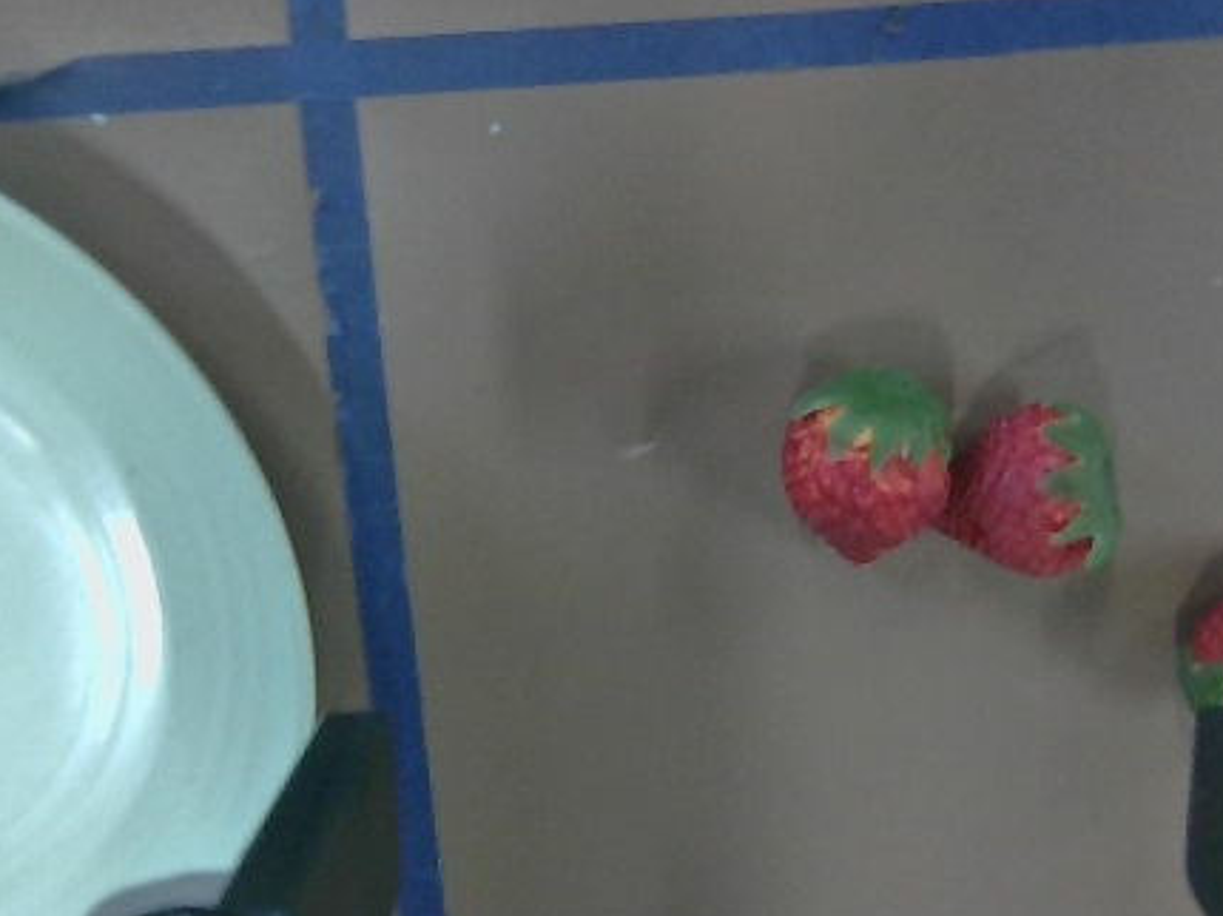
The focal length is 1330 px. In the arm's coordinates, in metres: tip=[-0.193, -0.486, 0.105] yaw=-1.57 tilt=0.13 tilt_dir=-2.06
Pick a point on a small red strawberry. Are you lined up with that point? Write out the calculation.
Small red strawberry: pixel (871, 433)
Where the gripper would land: (705, 485)
Gap right in the image ≈ 0.026 m
Gap up in the image ≈ 0.016 m
Image right, in the arm's axes = (cos(yaw), sin(yaw)) = (cos(-1.57), sin(-1.57)) = (0.001, -1.000)
Image up, in the arm's axes = (-sin(yaw), cos(yaw)) = (1.000, 0.001)
Move = gap right * image right + gap up * image up = 0.026 * (0.001, -1.000) + 0.016 * (1.000, 0.001) = (0.016, -0.026) m
Target = tip + move = (-0.193, -0.486) + (0.016, -0.026) = (-0.177, -0.512) m
Length of the move = sqrt(0.016^2 + (-0.026)^2) = 0.031 m
Lined up (within 0.02 m)? 0.031 >= 0.02, so no
